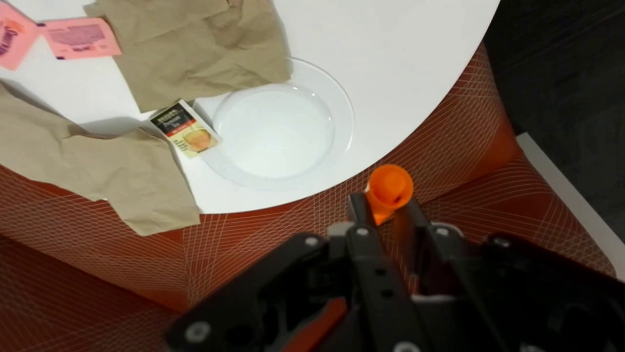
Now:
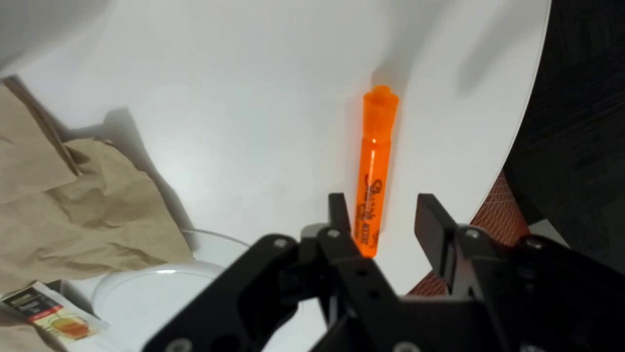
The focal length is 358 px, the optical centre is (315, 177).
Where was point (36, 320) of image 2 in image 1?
[173, 135]
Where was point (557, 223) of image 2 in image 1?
[535, 137]
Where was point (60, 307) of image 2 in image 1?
[194, 121]
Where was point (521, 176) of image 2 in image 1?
[506, 94]
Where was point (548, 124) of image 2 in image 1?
[531, 44]
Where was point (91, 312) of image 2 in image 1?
[212, 127]
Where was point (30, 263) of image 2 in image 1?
[180, 82]
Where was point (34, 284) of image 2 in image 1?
[179, 101]
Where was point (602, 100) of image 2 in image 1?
[580, 20]
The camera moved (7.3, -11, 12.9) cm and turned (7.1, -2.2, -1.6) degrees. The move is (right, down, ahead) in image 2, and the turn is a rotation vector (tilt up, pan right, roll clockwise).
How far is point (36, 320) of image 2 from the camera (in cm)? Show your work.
In image 1: (173, 135)
Lens distortion: small
Without the rotation = (173, 135) rotated by (-7.1, 2.2, 1.6) degrees = (190, 176)
Parallax in x = 190 - 36 = 154 px
Pixels from centre = 190 - 315 = -125 px
Depth = (focal length · move right - pixels from centre · move ahead) / parallax = (358 · 7.3 - (-125) · 12.9) / 154 = (2613.4 - (-1612.5)) / 154 = 4225.9 / 154 = 27.4 cm
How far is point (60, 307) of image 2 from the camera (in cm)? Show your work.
In image 1: (194, 121)
Lens distortion: small
Without the rotation = (194, 121) rotated by (-7.1, 2.2, 1.6) degrees = (211, 163)
Parallax in x = 211 - 60 = 151 px
Pixels from centre = 211 - 315 = -104 px
Depth = (focal length · move right - pixels from centre · move ahead) / parallax = (358 · 7.3 - (-104) · 12.9) / 151 = (2613.4 - (-1341.6)) / 151 = 3955 / 151 = 26.2 cm
